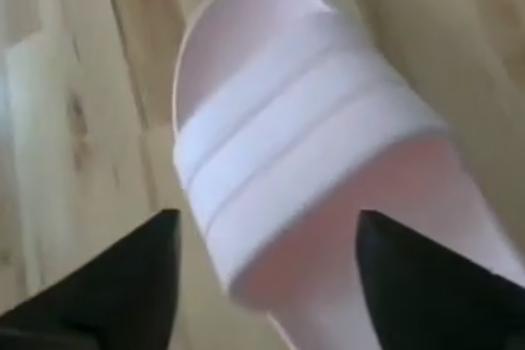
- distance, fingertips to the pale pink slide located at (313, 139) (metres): 0.053
